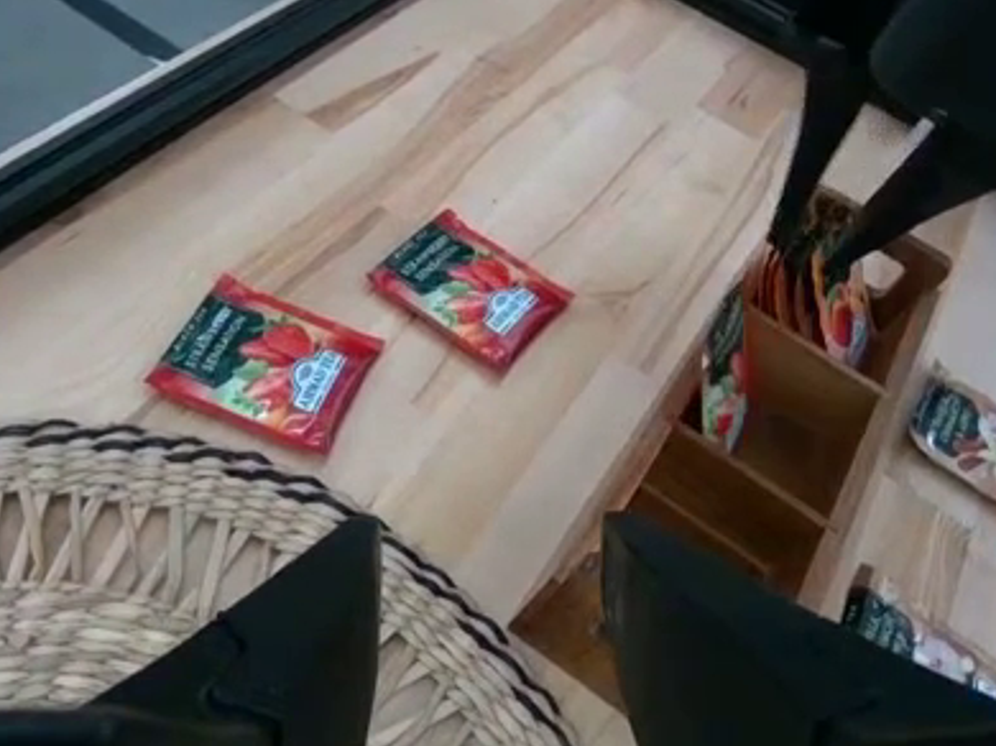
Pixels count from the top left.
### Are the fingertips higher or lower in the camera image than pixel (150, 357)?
lower

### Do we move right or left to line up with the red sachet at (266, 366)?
left

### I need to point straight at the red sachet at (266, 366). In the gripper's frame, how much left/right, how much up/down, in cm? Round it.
left 7 centimeters and down 4 centimeters

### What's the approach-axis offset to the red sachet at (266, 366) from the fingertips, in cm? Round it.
22 centimeters

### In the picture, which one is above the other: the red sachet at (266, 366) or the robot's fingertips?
the red sachet at (266, 366)

